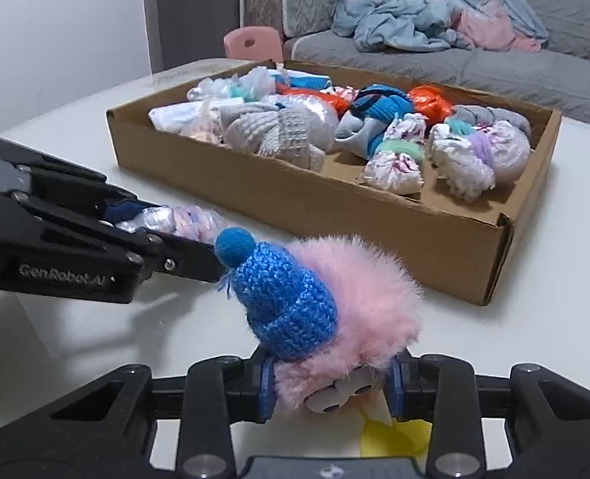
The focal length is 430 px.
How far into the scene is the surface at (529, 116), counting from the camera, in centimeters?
29.2 cm
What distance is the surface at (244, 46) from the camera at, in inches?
46.0 in
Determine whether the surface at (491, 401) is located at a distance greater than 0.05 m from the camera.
yes
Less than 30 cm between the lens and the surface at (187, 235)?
yes
